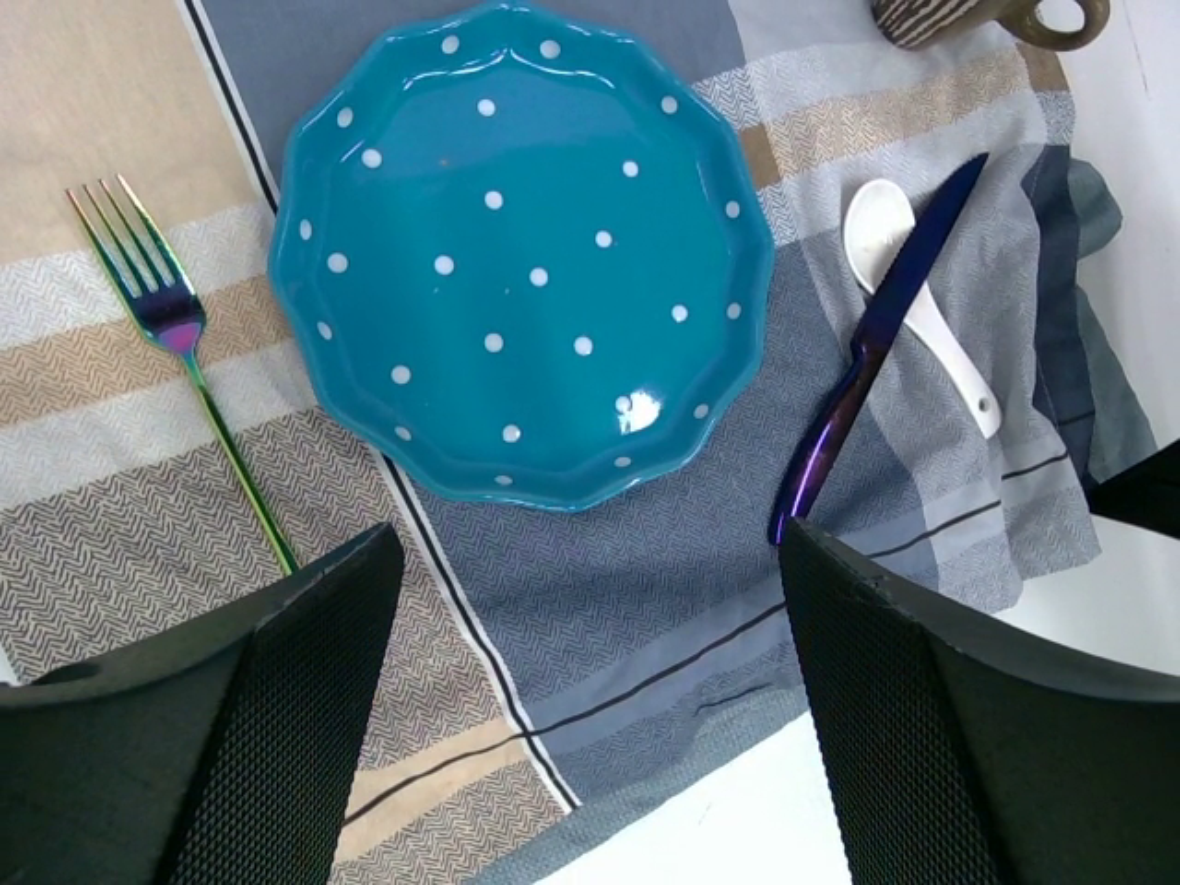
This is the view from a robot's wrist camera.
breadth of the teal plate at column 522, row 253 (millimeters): 197
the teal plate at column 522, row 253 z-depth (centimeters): 30
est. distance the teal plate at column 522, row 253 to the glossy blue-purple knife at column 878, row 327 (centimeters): 17
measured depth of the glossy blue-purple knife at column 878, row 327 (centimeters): 34
